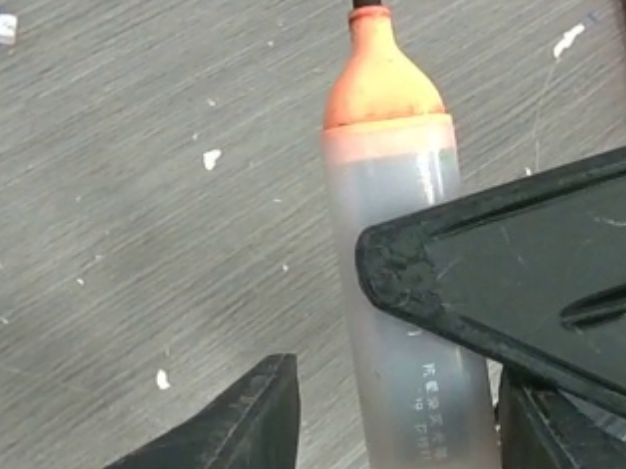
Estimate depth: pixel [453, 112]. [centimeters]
It's about 43.6 cm away.
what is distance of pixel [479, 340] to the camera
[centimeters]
12.3 cm.
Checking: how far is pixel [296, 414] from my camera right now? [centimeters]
About 13.9 cm from the camera.
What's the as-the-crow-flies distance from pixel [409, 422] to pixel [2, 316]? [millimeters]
Roughly 262 mm.
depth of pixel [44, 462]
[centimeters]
Estimated at 34.5 cm.
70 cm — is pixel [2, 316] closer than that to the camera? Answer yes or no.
yes
